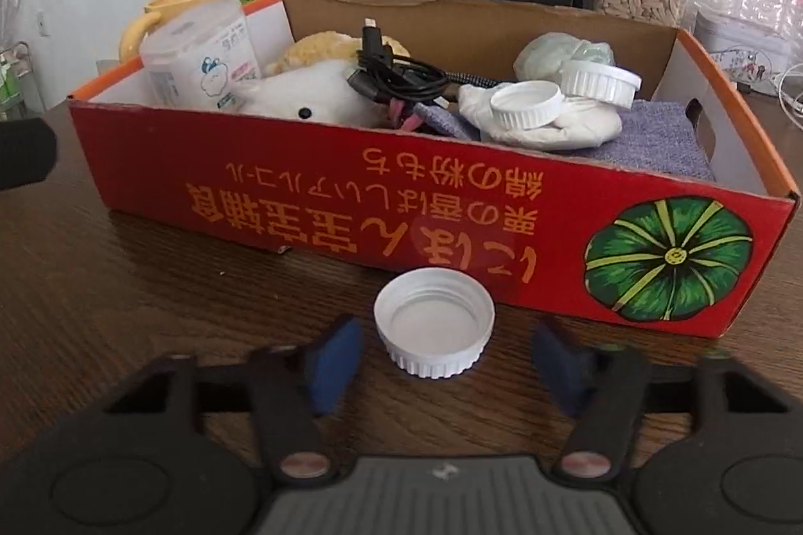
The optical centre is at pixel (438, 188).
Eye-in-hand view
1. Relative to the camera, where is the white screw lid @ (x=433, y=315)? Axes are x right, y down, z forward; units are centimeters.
-0.4, 3.6, 16.4
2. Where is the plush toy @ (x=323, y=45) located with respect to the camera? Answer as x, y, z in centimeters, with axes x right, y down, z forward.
-7.6, -10.4, 27.8
